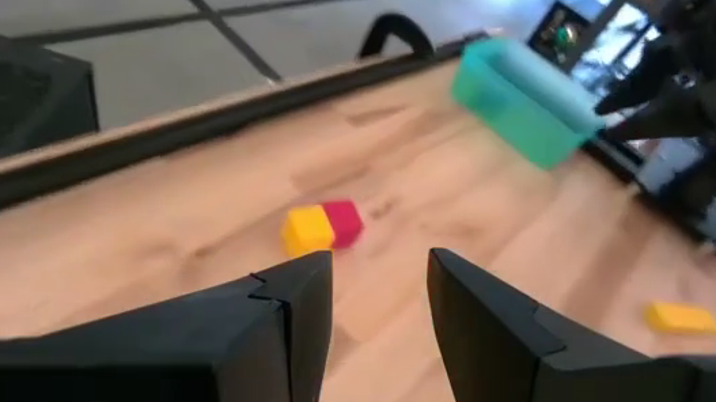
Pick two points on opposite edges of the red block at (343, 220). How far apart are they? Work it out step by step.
Real span ≈ 3.8 cm
Opposite edges: (339, 202), (349, 245)
Span in pixels = sqrt((349 - 339)^2 + (245 - 202)^2) = 44 px
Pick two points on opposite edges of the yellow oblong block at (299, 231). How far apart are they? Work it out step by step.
Real span ≈ 3.8 cm
Opposite edges: (283, 235), (329, 224)
Span in pixels = sqrt((329 - 283)^2 + (235 - 224)^2) = 47 px
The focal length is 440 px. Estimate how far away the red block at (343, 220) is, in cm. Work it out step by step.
Distance from the camera = focal length * real span / span in pixels = 440 * 3.8 / 44 = 38.0 cm
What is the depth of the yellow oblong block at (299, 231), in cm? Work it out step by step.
Distance from the camera = focal length * real span / span in pixels = 440 * 3.8 / 47 = 35.6 cm
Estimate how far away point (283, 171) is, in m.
0.41
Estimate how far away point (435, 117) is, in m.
0.56
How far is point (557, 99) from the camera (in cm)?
60.7
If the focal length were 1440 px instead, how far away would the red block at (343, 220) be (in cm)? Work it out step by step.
Distance from the camera = focal length * real span / span in pixels = 1440 * 3.8 / 44 = 124.4 cm
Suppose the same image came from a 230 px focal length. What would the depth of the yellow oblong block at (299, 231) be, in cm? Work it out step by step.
Distance from the camera = focal length * real span / span in pixels = 230 * 3.8 / 47 = 18.6 cm
